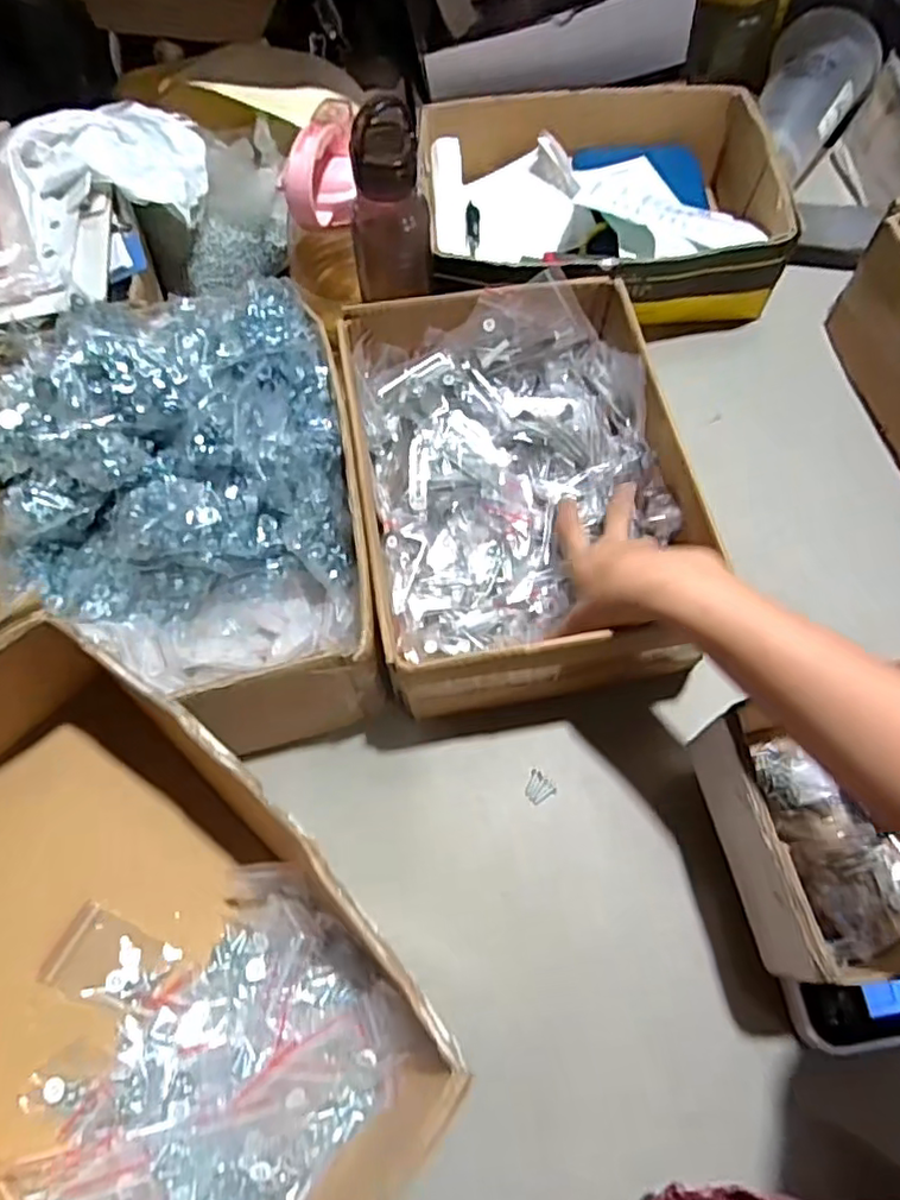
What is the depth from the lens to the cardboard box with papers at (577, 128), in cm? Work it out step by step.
Opposite edges: (429, 230), (795, 206)
Actual size across the view ≈ 36.9 cm
Size in the image = √((795 − 429)² + (230 − 206)²) = 367 px
Focal length ≈ 710 px
Distance = focal length × actual size / size in the image = 710 × 36.9 / 367 = 71.4 cm
